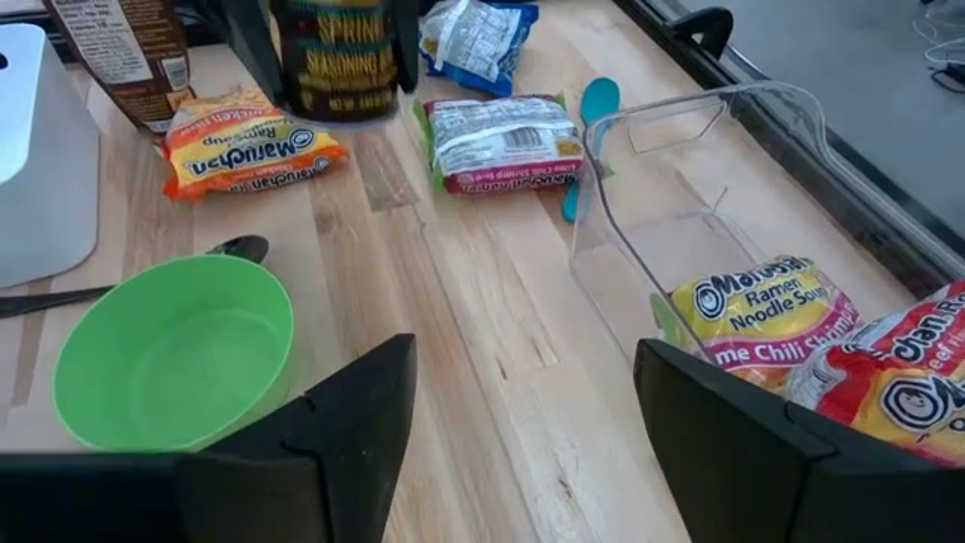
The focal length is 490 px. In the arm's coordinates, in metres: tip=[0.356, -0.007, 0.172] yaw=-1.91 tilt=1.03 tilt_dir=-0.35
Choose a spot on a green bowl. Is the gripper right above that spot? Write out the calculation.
Green bowl: pixel (172, 374)
Going straight down, the gripper lands at: (493, 531)
Gap right in the picture ≈ -0.195 m
Gap up in the picture ≈ 0.082 m
Picture right, in the arm's axes = (cos(yaw), sin(yaw)) = (cos(-1.91), sin(-1.91)) = (-0.333, -0.943)
Picture up, in the arm's axes = (-sin(yaw), cos(yaw)) = (0.943, -0.333)
Move = gap right × picture right + gap up × picture up = -0.195 × (-0.333, -0.943) + 0.082 × (0.943, -0.333) = (0.142, 0.157) m
New position = tip + move = (0.356, -0.007) + (0.142, 0.157) = (0.498, 0.150) m
Length of the move = √(0.142² + 0.157²) = 0.212 m
Lined up (within 0.02 m)? 0.212 ≥ 0.02, so no
